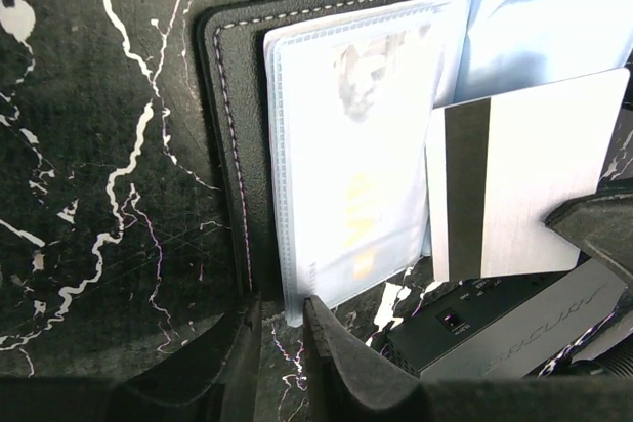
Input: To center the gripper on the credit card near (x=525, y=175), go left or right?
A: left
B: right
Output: B: right
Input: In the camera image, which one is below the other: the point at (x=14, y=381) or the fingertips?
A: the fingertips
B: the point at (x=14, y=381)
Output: B: the point at (x=14, y=381)
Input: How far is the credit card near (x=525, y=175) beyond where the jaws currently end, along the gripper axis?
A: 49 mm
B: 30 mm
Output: B: 30 mm
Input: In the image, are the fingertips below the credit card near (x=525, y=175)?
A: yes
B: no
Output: A: yes
